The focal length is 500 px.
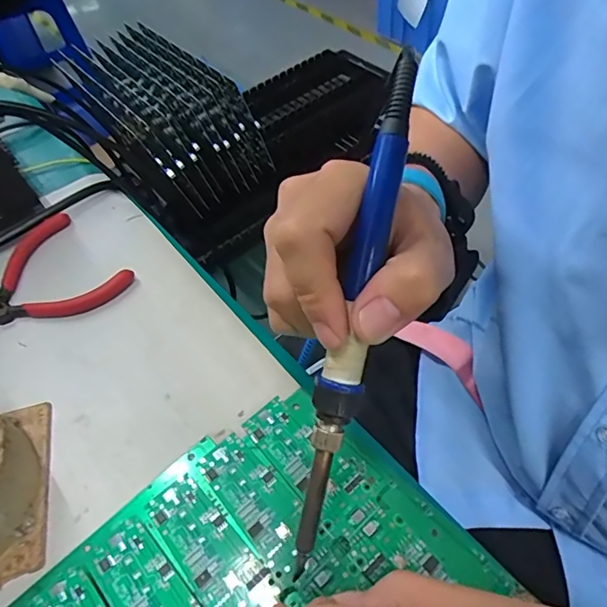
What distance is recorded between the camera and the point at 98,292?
31.8 centimetres

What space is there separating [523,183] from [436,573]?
0.705ft

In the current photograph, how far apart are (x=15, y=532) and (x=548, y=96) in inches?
13.42

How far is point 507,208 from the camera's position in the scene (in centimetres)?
31.1

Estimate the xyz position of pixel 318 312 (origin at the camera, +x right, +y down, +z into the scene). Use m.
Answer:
(0.006, 0.003, 0.187)

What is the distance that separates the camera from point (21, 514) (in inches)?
9.35

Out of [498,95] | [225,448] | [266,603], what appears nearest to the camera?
[266,603]

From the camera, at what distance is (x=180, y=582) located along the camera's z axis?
21.6 centimetres

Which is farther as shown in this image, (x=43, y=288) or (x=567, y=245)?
(x=43, y=288)

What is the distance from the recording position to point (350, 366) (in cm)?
19.7

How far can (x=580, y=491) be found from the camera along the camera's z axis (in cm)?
32.4

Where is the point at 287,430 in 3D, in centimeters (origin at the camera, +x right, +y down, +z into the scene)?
(-0.8, 6.4, 25.4)

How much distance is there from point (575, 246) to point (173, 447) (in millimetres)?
246

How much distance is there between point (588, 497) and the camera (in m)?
0.319

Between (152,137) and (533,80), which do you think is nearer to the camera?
(533,80)

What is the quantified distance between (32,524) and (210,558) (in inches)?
3.56

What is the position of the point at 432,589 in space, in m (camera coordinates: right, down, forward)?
(0.045, 0.100, 0.176)

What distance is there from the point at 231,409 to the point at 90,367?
91 mm

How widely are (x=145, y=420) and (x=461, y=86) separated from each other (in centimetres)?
29.3

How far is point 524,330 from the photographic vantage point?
13.12 inches

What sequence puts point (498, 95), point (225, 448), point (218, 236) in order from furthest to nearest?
point (218, 236), point (498, 95), point (225, 448)

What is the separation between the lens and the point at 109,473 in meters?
0.257
